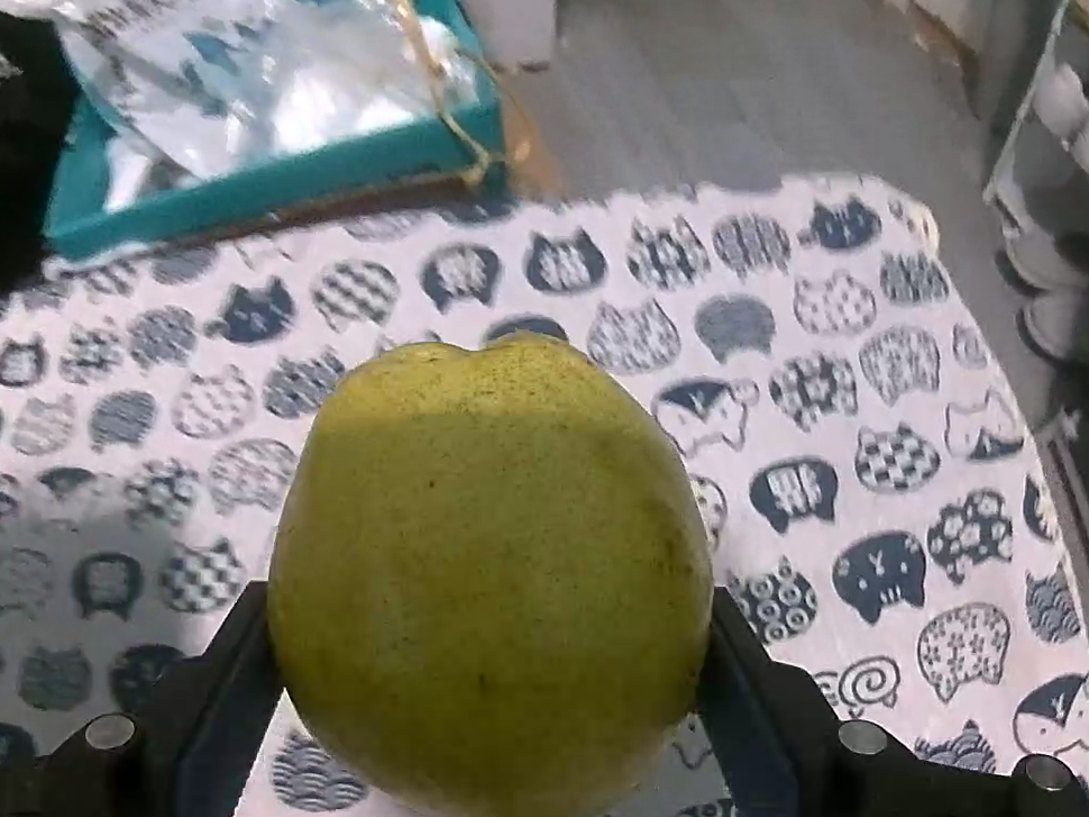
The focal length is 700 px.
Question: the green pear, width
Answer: Approximately 6.1 cm.

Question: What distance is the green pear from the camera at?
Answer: Approximately 7.8 cm.

